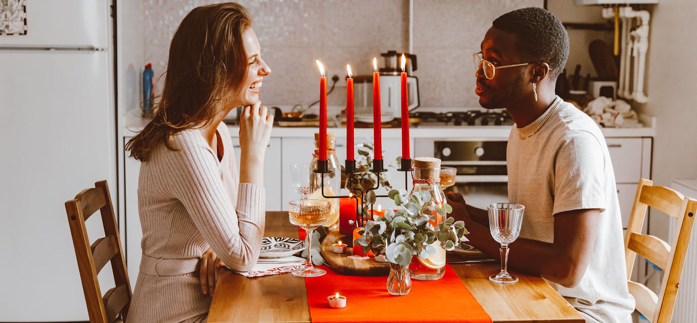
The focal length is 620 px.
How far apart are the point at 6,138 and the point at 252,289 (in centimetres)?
191

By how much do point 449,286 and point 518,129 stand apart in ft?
1.78

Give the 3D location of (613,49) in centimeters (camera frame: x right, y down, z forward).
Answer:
(146, -61, 344)

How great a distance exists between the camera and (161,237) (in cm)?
146

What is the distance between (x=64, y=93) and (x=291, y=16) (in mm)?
1318

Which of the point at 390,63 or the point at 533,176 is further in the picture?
the point at 390,63

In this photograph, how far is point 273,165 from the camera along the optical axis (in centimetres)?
298

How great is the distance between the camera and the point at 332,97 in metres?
3.54

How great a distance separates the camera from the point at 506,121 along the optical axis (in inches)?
123

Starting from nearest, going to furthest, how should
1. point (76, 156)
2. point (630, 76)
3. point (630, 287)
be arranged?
1. point (630, 287)
2. point (76, 156)
3. point (630, 76)

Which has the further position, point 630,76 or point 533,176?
point 630,76

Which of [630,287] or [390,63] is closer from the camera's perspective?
[630,287]

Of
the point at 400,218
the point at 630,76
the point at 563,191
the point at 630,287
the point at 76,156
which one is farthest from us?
the point at 630,76

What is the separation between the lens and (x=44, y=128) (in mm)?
2654

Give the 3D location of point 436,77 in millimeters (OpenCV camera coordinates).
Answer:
(502, -476, 3561)

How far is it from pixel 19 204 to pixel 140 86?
33.1 inches

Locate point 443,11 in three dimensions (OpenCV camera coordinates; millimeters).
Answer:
(533, -840, 3490)

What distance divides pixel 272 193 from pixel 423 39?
1259 millimetres

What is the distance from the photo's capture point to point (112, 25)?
8.98 ft

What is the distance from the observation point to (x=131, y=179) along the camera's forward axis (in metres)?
2.87

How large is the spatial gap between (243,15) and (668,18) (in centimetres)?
216

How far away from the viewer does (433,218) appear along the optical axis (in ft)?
3.83

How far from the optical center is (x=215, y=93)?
4.96 feet
